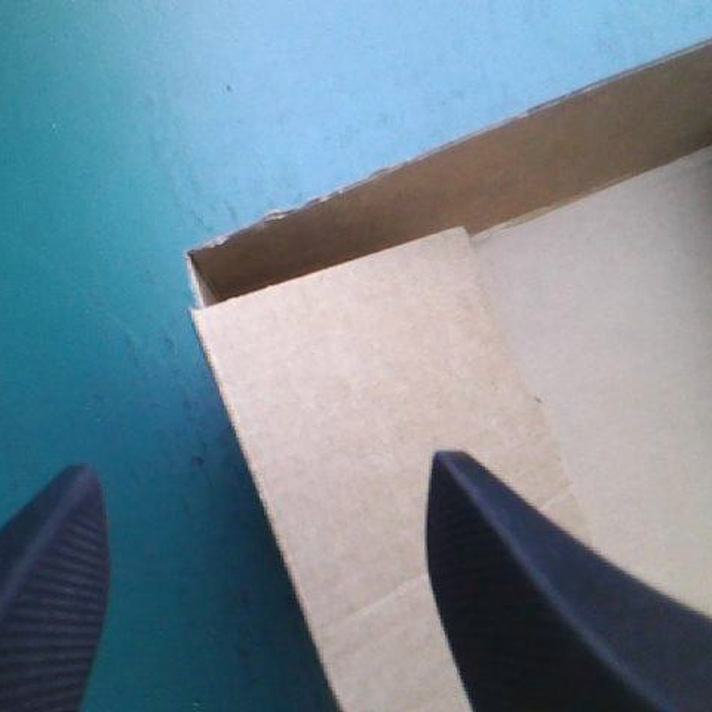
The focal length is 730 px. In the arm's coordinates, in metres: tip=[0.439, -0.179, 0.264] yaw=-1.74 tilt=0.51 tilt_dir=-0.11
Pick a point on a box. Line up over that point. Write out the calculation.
Box: pixel (516, 300)
Spot straight below the gripper: (274, 477)
Gap right in the picture ~ 0.102 m
Gap up in the picture ~ 0.065 m
Picture right, in the arm's axes = (cos(yaw), sin(yaw)) = (cos(-1.74), sin(-1.74)) = (-0.168, -0.986)
Picture up, in the arm's axes = (-sin(yaw), cos(yaw)) = (0.986, -0.168)
Move = gap right * picture right + gap up * picture up = 0.102 * (-0.168, -0.986) + 0.065 * (0.986, -0.168) = (0.047, -0.111) m
New position = tip + move = (0.439, -0.179) + (0.047, -0.111) = (0.486, -0.290) m
Distance to move = sqrt(0.047**2 + (-0.111)**2) = 0.121 m
Lined up to begin with (within 0.02 m)? 0.121 >= 0.02, so no
